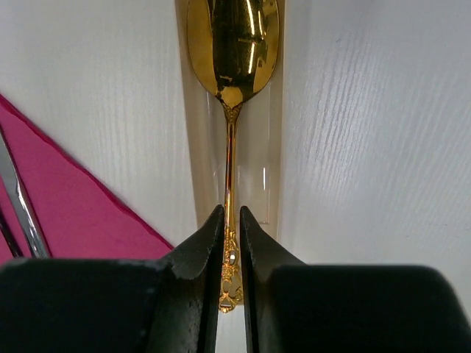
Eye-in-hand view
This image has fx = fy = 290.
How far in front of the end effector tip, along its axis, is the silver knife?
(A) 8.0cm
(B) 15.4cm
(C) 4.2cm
C
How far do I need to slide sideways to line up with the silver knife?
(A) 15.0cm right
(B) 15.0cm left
B
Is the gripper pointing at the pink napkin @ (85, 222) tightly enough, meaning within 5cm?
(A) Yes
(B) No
B
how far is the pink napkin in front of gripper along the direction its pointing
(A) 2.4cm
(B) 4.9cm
A
